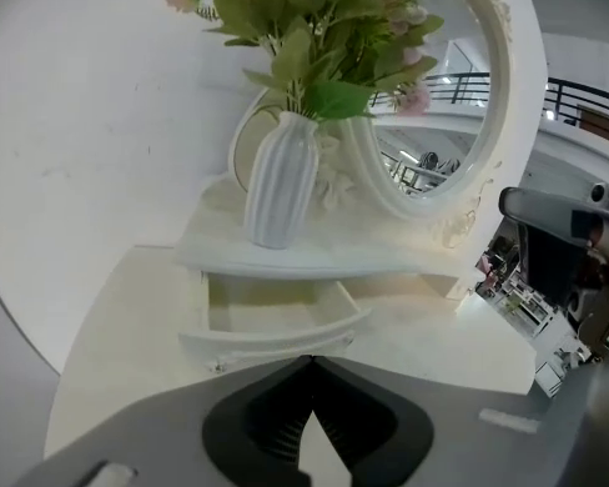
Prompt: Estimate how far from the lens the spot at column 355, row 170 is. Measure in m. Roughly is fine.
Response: About 0.28 m.

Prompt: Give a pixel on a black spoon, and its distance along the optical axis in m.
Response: I can't tell, because I don't see any black spoon.

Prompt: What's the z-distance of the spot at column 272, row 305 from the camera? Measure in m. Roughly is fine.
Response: 0.23 m, roughly.

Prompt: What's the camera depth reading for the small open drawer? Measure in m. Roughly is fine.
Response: That's 0.21 m.

